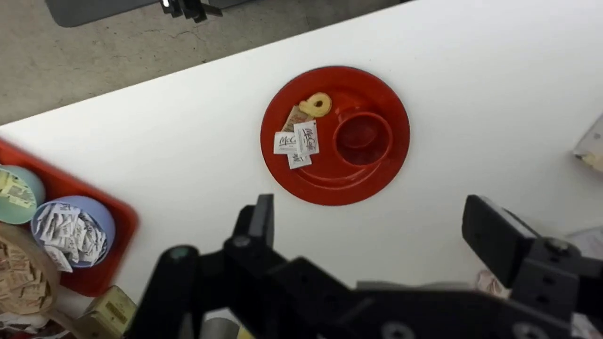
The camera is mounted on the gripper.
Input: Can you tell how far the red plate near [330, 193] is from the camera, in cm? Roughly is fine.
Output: 65 centimeters
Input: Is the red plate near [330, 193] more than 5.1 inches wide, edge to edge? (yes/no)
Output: yes
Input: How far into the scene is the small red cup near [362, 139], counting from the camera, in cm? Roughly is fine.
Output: 61 centimeters
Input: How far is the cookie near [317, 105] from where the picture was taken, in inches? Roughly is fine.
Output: 23 inches
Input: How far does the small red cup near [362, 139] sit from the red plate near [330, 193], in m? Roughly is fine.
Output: 0.12 meters
